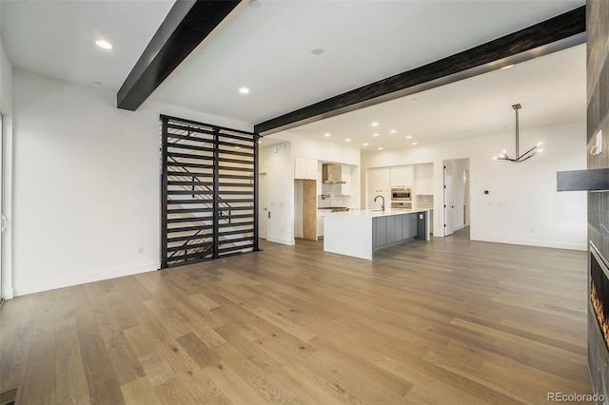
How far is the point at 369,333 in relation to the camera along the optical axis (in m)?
2.44

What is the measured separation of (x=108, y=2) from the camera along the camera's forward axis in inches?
89.7

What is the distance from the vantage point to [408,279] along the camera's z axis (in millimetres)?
3963

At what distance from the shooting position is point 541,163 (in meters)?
6.49

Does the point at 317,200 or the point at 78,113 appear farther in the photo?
the point at 317,200

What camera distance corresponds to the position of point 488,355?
2.08 meters

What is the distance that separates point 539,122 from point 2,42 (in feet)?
30.8

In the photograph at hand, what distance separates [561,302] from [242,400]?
375cm

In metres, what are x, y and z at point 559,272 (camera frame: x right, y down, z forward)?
(4.27, 1.17, 4.29)

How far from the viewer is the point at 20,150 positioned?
3.48 meters

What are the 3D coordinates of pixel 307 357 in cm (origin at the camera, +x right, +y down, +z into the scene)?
(3, 126, 207)

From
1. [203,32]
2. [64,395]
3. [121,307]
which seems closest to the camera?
[64,395]

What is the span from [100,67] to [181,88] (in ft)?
3.36

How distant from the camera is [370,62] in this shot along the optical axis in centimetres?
329

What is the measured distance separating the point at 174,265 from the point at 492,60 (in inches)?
224

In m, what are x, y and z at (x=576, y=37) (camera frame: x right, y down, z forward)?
(2.56, -1.56, 2.41)

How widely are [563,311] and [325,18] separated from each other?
401 centimetres

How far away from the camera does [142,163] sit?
4.54 m

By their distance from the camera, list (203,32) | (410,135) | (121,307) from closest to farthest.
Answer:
(203,32) < (121,307) < (410,135)

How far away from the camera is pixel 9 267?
11.1ft

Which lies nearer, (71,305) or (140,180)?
(71,305)

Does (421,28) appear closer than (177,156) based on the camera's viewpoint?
Yes

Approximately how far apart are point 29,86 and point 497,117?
829cm
